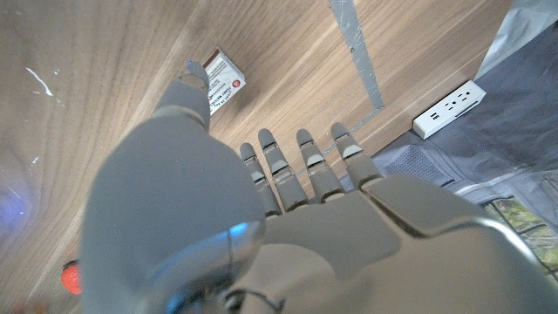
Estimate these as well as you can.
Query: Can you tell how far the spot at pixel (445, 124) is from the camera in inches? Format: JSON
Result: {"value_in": 20.2}
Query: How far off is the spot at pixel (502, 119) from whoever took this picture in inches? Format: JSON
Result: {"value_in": 18.2}
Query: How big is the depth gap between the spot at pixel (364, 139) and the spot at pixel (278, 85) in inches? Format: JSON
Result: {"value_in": 10.2}
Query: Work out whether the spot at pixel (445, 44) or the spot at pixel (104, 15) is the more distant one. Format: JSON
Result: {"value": "spot at pixel (445, 44)"}
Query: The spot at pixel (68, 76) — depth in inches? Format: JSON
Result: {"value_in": 5.3}
